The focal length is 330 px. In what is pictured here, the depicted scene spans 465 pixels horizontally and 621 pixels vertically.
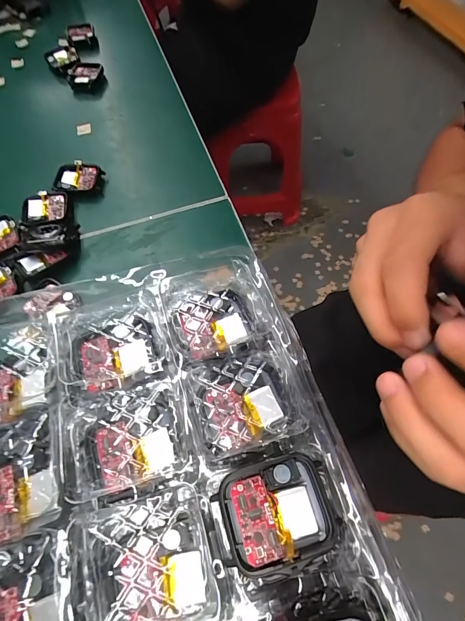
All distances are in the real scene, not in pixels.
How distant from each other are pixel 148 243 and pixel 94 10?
0.521 m

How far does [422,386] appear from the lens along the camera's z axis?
14.4cm

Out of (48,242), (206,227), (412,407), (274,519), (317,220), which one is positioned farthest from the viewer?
(317,220)

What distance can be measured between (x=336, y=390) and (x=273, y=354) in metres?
0.217

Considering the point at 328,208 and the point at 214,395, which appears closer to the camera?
the point at 214,395

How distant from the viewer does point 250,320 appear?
180 mm

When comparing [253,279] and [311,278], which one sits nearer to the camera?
[253,279]

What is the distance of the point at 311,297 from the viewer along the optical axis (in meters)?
1.109

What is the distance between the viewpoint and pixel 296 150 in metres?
1.063

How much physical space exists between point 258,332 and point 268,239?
1116 mm

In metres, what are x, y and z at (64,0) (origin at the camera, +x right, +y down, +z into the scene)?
(-0.280, -0.515, 0.546)

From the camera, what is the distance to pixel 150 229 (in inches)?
12.07

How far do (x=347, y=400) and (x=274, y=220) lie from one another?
39.46 inches

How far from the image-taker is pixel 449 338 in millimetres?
129

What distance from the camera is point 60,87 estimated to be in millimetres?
413

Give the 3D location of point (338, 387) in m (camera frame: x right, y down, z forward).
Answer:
(0.114, 0.083, 0.356)

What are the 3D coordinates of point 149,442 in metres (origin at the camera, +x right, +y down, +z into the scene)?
(-0.040, 0.063, 0.159)

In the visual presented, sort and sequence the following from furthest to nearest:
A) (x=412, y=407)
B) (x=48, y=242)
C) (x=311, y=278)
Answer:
(x=311, y=278) > (x=48, y=242) > (x=412, y=407)

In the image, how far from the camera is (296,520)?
0.454ft

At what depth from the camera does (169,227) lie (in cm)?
30.8

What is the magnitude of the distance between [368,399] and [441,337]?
0.249 metres

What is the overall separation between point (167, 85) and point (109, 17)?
0.226 m

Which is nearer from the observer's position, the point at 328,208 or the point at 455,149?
the point at 455,149
